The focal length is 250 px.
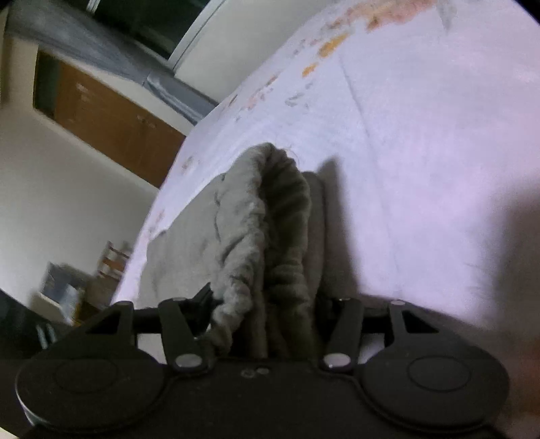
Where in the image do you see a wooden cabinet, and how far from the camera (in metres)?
[111, 118], 1.739 metres

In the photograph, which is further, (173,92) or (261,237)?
(173,92)

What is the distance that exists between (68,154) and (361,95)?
282.5cm

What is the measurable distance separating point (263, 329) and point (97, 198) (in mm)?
2603

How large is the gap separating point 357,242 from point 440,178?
5.8 cm

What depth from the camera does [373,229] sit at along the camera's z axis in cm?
12.7

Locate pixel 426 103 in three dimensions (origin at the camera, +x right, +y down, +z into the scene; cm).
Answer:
(11.1, -8.8, 12.9)

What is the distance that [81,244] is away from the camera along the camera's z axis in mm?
1848

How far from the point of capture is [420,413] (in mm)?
34

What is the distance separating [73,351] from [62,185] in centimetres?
266.4

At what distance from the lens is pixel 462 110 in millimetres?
103

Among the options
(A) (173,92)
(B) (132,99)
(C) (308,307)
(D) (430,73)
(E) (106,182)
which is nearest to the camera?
(C) (308,307)

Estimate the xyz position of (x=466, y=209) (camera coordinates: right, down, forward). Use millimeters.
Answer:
(91, -10, 87)

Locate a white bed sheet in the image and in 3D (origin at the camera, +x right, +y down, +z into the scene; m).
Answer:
(421, 152), at (0.091, -0.046, 0.121)

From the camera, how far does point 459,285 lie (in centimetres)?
7.7

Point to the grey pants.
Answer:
(266, 216)

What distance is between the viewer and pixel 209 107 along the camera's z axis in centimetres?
153.6

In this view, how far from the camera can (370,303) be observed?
0.355 ft

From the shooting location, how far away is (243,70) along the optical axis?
4.432ft

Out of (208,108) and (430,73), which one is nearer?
(430,73)
